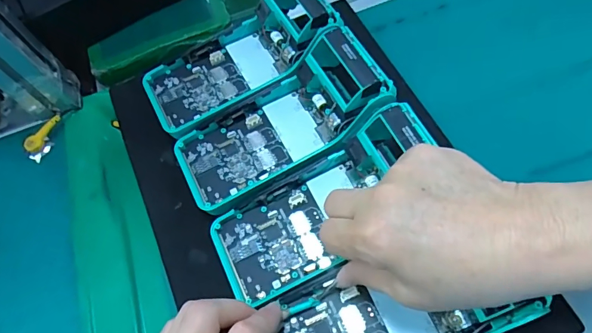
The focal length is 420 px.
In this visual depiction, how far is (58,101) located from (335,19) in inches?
10.75

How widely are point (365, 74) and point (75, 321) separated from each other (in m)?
0.29

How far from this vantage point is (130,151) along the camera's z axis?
14.69 inches

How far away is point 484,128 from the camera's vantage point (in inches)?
14.26

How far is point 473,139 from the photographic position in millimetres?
359

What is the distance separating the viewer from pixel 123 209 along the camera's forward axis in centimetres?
36.8

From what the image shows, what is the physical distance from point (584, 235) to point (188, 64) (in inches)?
13.07

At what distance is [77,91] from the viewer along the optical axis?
41.8 centimetres

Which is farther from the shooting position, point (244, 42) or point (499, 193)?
point (244, 42)

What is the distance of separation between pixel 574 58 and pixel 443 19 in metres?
0.12

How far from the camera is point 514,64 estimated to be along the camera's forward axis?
0.40 metres

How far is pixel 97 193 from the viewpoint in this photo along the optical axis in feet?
1.23

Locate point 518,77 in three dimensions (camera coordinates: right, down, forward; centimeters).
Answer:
(20.3, -8.2, 38.8)

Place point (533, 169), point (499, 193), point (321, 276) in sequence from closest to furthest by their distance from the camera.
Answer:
point (499, 193) < point (321, 276) < point (533, 169)

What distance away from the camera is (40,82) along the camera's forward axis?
379mm

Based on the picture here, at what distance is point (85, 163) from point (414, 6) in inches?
13.88

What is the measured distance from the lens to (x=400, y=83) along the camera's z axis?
38.0 centimetres

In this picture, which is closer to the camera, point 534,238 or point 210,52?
point 534,238

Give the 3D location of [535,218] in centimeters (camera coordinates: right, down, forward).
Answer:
(11.6, 2.5, 20.6)

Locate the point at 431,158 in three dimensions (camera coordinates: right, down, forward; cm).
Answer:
(7.4, -0.4, 23.1)

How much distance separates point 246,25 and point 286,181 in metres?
0.17

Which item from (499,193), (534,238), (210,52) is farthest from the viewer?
(210,52)

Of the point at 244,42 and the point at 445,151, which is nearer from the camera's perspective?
the point at 445,151
